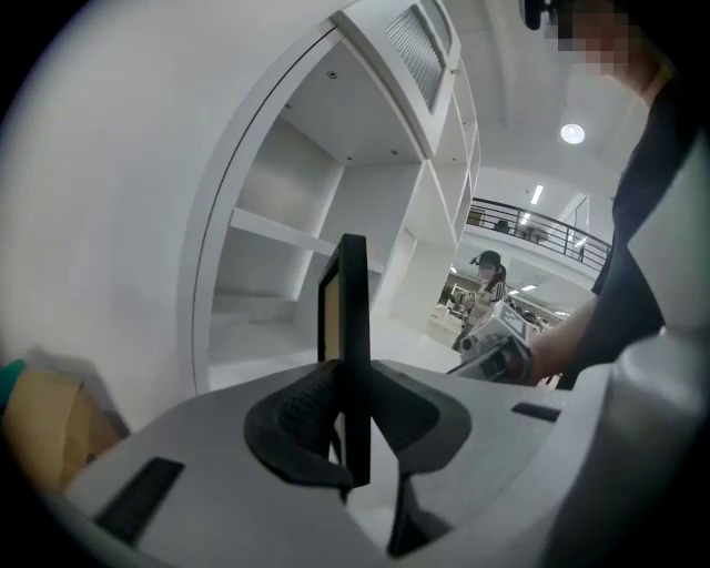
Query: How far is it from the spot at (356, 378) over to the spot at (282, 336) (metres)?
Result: 0.35 metres
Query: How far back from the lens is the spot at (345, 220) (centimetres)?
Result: 39 centimetres
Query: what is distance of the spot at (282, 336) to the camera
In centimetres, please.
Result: 38 centimetres
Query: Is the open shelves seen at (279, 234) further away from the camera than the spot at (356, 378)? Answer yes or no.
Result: yes
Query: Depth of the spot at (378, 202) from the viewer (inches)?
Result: 13 inches
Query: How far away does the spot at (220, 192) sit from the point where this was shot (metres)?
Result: 0.10 metres
